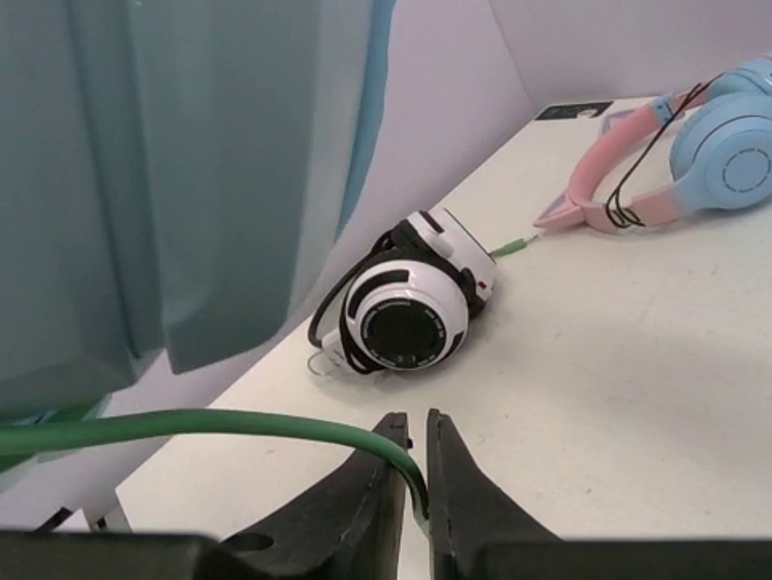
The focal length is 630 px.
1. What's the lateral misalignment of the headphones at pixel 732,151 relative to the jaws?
Right by 21.0 cm.
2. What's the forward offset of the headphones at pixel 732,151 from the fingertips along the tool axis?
Approx. 31.6 cm.
